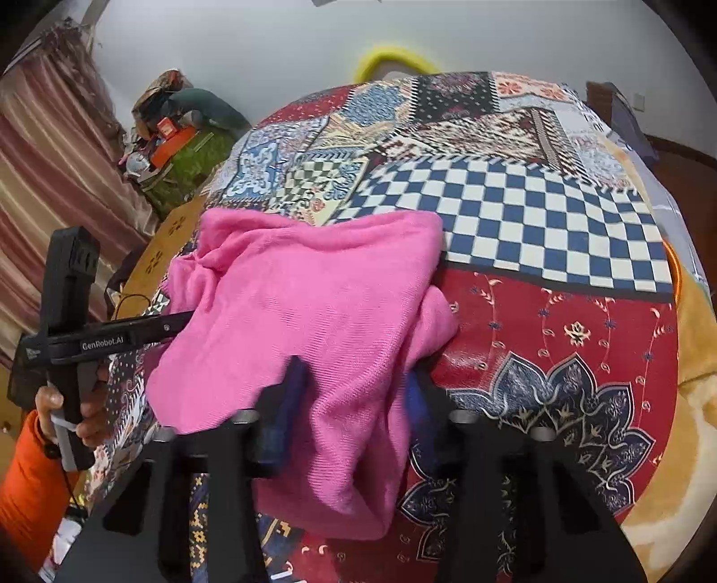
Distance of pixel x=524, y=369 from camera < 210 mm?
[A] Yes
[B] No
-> [A] Yes
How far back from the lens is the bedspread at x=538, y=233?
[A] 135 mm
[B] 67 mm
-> [A] 135 mm
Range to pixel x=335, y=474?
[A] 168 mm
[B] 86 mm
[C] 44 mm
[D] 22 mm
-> [B] 86 mm
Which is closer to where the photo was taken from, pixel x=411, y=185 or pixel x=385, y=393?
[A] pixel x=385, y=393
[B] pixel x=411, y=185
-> [A] pixel x=385, y=393
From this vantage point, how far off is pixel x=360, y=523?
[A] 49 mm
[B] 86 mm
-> [B] 86 mm
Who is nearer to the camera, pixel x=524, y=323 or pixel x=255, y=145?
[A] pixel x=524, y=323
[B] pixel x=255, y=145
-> [A] pixel x=524, y=323
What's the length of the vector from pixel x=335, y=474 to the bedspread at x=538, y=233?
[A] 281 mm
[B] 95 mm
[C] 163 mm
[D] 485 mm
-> [C] 163 mm
